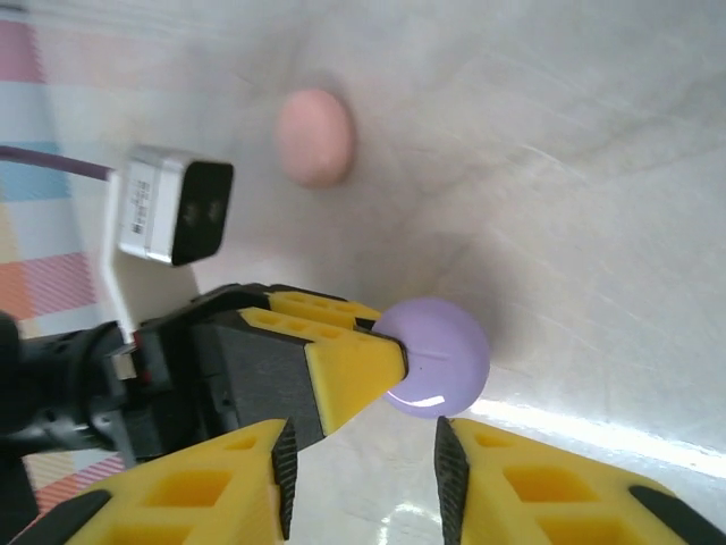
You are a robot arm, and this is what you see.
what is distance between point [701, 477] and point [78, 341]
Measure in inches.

roughly 10 inches

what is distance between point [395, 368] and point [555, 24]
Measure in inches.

roughly 5 inches

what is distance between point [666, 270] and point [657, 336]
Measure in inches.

roughly 1 inch

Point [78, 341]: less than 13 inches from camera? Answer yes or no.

yes

